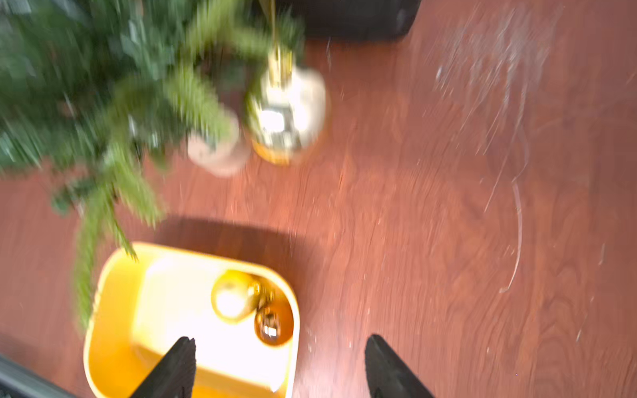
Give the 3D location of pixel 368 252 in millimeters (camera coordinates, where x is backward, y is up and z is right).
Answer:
(-331, -59, 56)

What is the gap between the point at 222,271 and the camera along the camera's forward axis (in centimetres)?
34.0

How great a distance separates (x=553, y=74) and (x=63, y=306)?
2.315 ft

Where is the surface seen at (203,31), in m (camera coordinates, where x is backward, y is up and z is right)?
(-0.130, 0.079, -0.059)

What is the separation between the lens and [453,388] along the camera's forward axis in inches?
11.88

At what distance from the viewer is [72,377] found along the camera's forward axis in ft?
1.100

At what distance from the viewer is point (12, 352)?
349 mm

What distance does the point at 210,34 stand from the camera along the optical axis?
5.20 inches

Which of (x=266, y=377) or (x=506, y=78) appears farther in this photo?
(x=506, y=78)

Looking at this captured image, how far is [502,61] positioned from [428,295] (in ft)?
0.897

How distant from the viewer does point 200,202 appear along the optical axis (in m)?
0.359

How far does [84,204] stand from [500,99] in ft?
1.387

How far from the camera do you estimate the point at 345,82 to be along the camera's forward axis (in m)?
0.369

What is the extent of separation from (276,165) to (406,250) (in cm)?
18.8

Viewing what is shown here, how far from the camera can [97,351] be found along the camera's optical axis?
0.280 meters

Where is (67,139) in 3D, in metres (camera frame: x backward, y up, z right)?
(-0.145, 0.034, -0.155)

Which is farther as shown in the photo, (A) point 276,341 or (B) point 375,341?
(A) point 276,341

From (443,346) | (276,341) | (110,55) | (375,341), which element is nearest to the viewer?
(375,341)

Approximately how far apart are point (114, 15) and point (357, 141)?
271mm

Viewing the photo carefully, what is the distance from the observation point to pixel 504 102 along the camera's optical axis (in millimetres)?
347

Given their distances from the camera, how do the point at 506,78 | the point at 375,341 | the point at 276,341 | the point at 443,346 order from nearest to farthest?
the point at 375,341 → the point at 276,341 → the point at 443,346 → the point at 506,78

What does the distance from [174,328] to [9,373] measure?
287 mm

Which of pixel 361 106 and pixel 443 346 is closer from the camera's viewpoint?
pixel 443 346
